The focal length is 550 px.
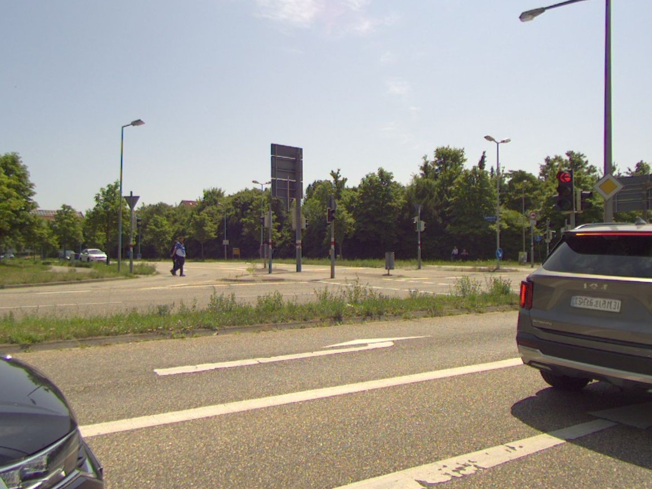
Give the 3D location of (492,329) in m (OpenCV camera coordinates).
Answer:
(2.74, 1.37, 9.53)

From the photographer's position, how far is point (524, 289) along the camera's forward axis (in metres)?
5.48

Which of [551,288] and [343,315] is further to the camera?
[343,315]

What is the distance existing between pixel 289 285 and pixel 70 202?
4078 cm

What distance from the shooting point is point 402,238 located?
62087mm

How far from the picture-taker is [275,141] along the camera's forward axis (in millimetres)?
29651

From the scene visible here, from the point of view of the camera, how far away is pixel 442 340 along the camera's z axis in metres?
8.34

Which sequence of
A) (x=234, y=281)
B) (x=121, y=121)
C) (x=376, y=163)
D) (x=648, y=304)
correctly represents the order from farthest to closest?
(x=376, y=163), (x=121, y=121), (x=234, y=281), (x=648, y=304)

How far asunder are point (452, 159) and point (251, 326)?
64257mm

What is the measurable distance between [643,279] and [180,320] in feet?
20.7

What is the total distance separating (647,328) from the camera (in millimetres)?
4564

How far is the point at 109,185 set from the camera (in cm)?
4115

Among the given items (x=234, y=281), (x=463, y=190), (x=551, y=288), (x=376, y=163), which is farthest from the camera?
(x=376, y=163)

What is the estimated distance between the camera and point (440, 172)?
211 feet

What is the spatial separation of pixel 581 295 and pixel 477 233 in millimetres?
56743

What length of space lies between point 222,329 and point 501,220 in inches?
2092

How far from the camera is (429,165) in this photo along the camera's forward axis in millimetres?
69178

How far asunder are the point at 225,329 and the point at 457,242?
54724mm

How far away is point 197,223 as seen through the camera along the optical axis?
73.4m

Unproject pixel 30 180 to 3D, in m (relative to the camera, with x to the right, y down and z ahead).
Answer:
(-20.73, -4.32, 36.36)

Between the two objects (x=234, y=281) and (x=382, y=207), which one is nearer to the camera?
(x=234, y=281)

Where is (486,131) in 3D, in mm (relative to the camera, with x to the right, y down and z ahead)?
(9154, -6292, 32861)

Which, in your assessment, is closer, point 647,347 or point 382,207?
point 647,347
